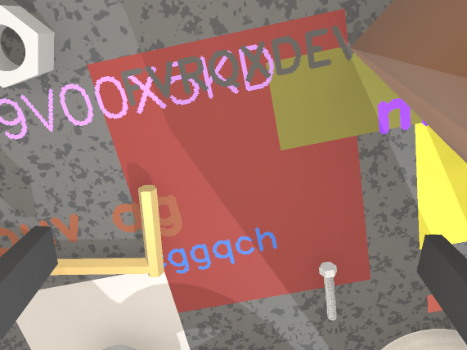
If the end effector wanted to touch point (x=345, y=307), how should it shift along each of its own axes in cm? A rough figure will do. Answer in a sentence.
Move 4 centimetres to the right, 3 centimetres down and 1 centimetre forward.
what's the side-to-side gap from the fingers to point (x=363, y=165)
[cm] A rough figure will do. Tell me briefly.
4 centimetres to the right, roughly.
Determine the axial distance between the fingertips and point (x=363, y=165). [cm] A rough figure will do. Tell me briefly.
1 centimetre along the approach axis.
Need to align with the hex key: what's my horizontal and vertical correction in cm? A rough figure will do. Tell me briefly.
4 centimetres to the left and 1 centimetre down, roughly.
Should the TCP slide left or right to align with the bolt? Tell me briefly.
Going by the photo, right.
